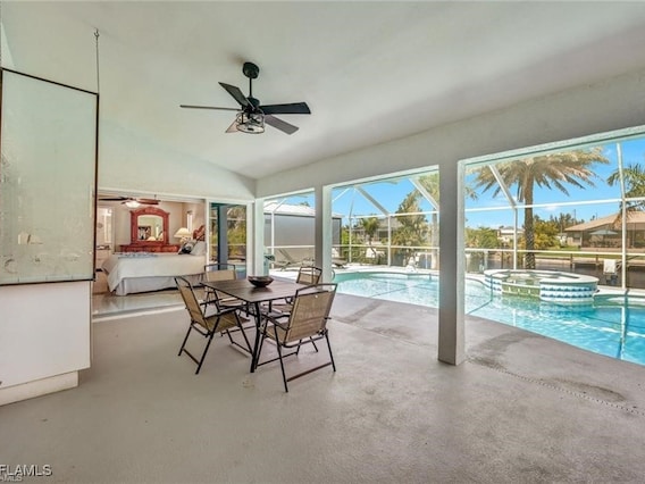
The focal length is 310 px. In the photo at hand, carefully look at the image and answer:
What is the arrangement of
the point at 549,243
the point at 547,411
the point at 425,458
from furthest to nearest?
the point at 549,243, the point at 547,411, the point at 425,458

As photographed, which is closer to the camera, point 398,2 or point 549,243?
point 398,2

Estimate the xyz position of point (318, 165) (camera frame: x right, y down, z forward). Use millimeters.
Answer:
(-54, -1244, 5007)

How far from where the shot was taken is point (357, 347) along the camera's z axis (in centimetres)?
357

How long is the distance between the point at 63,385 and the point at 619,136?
4868 millimetres

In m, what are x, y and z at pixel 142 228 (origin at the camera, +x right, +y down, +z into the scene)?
(-5.40, -0.40, 9.56)

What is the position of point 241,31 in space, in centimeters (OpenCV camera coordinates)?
(-67, -176, 261)

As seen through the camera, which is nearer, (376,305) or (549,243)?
(376,305)

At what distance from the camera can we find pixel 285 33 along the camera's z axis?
8.29 ft

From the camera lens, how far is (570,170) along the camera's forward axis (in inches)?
270

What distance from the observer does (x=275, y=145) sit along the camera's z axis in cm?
491

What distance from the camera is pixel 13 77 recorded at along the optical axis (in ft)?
7.83

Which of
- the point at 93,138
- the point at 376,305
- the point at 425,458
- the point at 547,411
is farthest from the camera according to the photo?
the point at 376,305

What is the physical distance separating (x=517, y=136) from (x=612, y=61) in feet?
2.44

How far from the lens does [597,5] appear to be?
1717 mm

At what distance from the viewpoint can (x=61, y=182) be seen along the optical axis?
8.52 ft

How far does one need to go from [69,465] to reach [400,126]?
3.78 m

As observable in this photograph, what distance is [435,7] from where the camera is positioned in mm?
1983

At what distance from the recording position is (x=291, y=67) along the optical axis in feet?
9.64

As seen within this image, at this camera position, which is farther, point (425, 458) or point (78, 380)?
point (78, 380)

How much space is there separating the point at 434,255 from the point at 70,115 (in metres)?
8.07

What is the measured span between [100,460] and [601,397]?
359 centimetres

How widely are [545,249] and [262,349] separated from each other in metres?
7.56
